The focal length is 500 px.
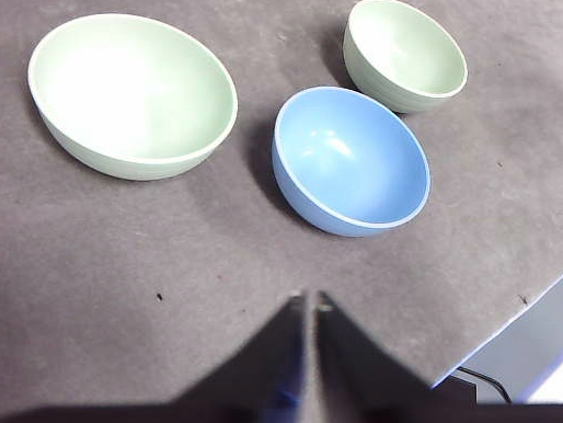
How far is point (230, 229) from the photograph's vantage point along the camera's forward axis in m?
0.383

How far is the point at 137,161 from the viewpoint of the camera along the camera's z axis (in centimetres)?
31.9

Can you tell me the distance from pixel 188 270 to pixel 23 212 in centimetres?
11.2

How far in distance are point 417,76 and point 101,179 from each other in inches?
14.07

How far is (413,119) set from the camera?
1.741 feet

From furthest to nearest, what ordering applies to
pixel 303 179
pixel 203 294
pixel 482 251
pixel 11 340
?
pixel 482 251 > pixel 303 179 > pixel 203 294 > pixel 11 340

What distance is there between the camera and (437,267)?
434 mm

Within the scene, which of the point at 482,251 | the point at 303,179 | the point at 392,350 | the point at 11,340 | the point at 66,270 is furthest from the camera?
the point at 482,251

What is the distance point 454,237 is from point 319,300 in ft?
0.539

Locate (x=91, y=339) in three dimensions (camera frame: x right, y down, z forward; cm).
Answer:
(-11.5, 7.7, 31.1)

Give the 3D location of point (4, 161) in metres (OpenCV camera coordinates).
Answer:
(-0.187, -0.034, 0.350)

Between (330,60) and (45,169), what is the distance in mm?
307

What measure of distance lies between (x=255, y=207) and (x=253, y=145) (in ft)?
0.213

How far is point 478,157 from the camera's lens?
1.757 ft

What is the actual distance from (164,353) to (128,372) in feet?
0.077

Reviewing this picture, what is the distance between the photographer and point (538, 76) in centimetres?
67.0

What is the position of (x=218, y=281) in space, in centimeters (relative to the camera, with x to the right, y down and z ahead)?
(-4.5, 5.0, 35.7)

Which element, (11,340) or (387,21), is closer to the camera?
(11,340)

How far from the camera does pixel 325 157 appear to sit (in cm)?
44.2

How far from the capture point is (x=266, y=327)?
0.109 m

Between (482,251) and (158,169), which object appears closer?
(158,169)

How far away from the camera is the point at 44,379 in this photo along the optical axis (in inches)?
11.47

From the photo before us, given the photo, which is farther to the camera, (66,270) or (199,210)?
(199,210)
